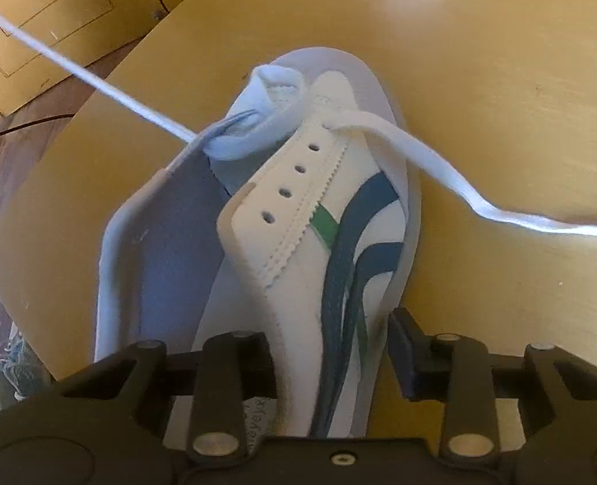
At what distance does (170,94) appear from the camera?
392 millimetres

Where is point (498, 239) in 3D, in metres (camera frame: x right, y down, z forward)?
(0.105, -0.002, 0.210)

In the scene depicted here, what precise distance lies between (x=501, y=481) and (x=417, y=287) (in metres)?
0.17

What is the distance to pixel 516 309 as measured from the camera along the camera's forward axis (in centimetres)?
18.9

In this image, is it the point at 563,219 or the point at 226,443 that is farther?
the point at 563,219

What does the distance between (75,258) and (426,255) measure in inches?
10.82

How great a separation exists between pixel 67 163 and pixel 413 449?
1.468 ft

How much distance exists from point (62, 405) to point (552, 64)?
0.33 metres

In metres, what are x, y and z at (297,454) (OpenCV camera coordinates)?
(-0.001, 0.033, 0.062)

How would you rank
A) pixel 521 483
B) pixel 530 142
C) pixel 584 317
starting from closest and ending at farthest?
pixel 521 483 → pixel 584 317 → pixel 530 142

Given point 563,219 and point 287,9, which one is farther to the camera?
point 287,9

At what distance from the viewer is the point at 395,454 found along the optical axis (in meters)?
0.06

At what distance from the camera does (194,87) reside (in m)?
0.38

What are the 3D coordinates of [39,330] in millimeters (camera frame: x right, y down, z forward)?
(-216, 72, 304)

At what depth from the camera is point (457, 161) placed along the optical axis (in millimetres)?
241

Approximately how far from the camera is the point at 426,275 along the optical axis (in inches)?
8.49

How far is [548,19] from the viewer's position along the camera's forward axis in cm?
27.2

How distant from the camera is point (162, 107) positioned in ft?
1.26

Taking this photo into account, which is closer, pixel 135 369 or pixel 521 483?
pixel 521 483

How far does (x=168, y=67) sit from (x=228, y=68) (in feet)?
0.30

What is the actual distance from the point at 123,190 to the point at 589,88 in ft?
1.20

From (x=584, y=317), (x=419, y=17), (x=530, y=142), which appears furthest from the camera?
(x=419, y=17)

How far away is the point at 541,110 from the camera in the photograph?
0.774 feet
